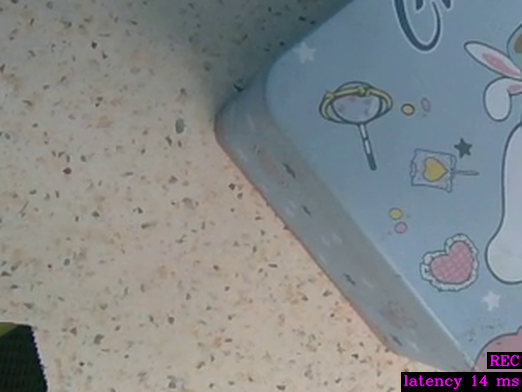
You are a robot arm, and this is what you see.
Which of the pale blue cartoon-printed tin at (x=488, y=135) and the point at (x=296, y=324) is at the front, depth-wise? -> pale blue cartoon-printed tin at (x=488, y=135)
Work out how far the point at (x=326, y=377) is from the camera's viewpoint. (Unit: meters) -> 0.259
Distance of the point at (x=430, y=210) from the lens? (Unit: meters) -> 0.191
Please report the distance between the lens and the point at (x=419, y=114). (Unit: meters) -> 0.192
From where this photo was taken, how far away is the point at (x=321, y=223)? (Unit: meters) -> 0.216
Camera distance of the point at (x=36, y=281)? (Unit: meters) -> 0.234
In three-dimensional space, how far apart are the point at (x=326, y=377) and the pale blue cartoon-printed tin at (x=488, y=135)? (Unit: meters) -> 0.115
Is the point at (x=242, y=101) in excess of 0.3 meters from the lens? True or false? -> false
